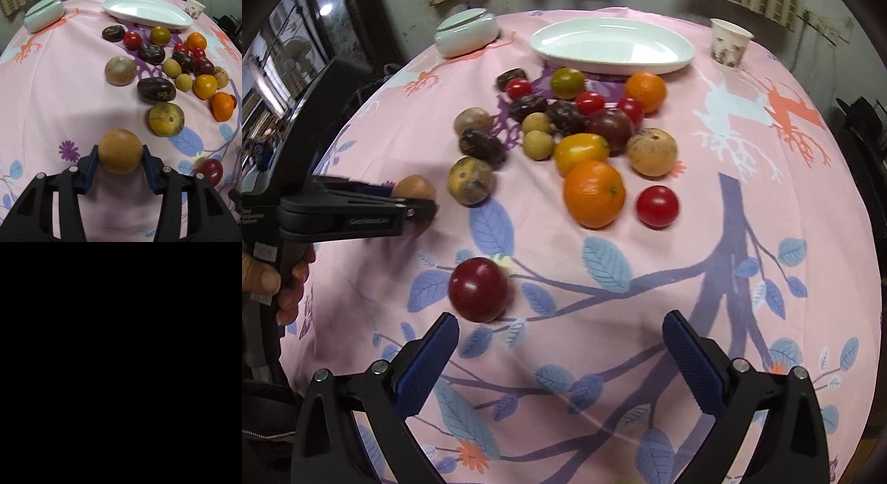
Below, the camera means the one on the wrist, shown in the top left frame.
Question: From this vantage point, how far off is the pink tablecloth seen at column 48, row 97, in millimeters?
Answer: 139 millimeters

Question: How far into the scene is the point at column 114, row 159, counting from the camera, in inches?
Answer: 3.9 inches

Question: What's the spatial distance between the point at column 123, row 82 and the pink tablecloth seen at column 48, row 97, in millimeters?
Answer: 108 millimeters

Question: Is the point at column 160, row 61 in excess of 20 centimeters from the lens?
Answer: No

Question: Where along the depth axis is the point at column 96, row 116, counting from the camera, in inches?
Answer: 5.4 inches

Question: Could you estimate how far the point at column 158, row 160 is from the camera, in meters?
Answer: 0.093 meters

